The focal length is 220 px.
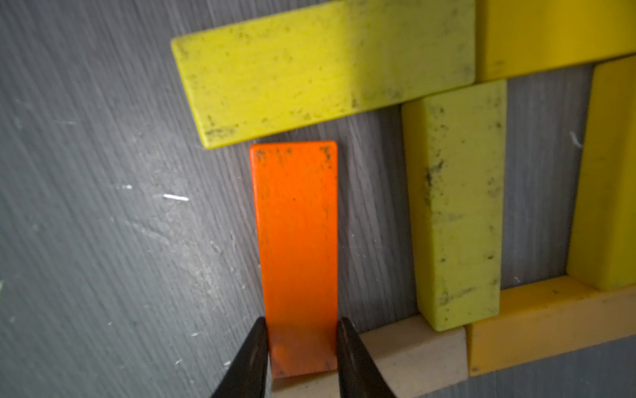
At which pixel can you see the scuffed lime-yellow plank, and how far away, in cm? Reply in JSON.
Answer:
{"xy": [324, 68], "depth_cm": 6.7}

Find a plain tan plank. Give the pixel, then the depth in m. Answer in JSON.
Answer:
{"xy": [412, 351], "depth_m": 0.095}

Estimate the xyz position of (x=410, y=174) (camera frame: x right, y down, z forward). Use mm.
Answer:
(40, -10, 87)

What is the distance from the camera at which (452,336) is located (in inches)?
3.73

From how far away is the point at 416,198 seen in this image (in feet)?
0.284

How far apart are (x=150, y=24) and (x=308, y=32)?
0.172 ft

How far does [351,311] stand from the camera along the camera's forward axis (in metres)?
0.105

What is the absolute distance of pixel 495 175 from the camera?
0.080m

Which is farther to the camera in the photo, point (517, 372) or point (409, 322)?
point (517, 372)

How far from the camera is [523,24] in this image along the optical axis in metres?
0.069

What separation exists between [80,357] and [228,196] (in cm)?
9.5

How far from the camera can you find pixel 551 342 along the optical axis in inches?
4.04

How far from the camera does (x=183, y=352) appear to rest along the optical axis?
0.333 ft

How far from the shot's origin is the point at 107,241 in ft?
0.283

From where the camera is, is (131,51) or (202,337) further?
(202,337)

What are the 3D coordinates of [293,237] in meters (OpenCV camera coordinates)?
(-0.005, 0.012, 0.076)

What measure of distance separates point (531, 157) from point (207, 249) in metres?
0.142

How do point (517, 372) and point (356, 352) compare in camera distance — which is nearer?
point (356, 352)

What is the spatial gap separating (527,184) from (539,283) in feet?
0.157
